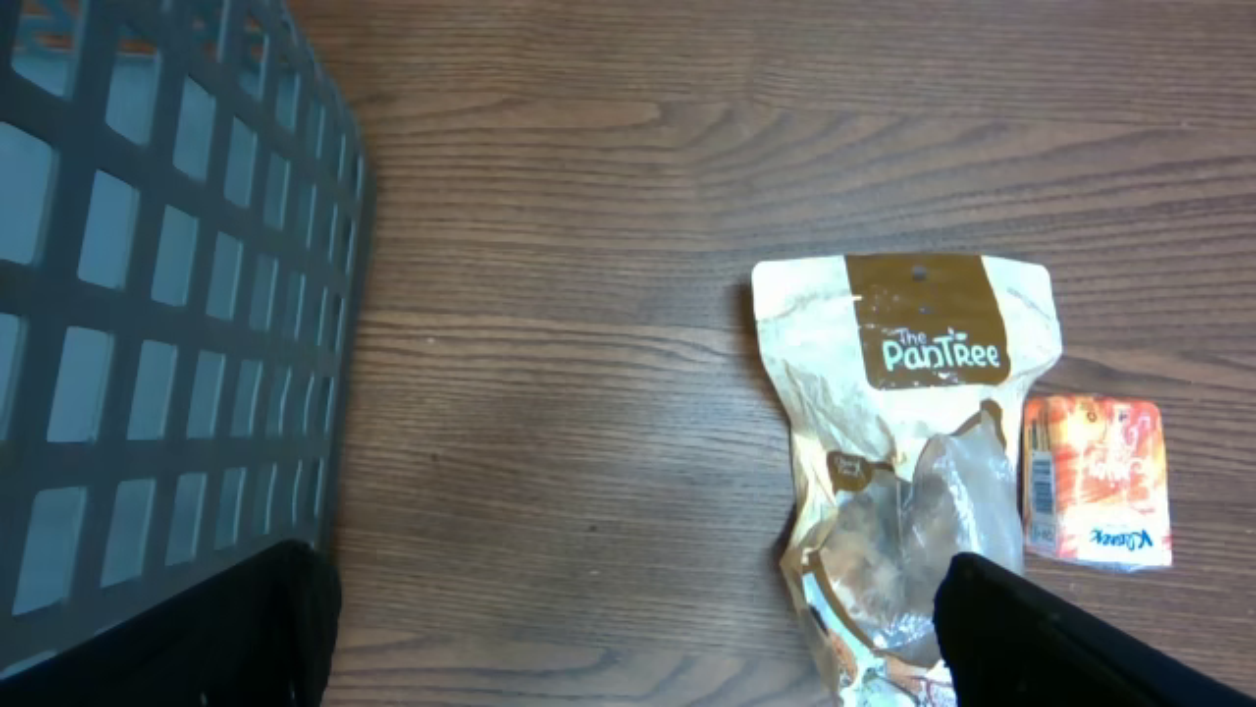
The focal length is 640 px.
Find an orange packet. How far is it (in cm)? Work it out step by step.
Pixel: (1092, 468)
Endpoints: (1097, 397), (1097, 564)
Apparent span = 564 - 397 = 167 px
Real span ≈ 7.6 cm
Depth = focal length × real span / apparent span = 640 × 7.6 / 167 = 29.1 cm
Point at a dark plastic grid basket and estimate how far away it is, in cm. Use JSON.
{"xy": [189, 183], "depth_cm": 17.6}
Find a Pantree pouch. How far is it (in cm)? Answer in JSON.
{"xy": [909, 340], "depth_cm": 28.1}
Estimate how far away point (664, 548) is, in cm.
31.9
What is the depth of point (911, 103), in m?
0.343
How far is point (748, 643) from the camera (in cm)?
31.2
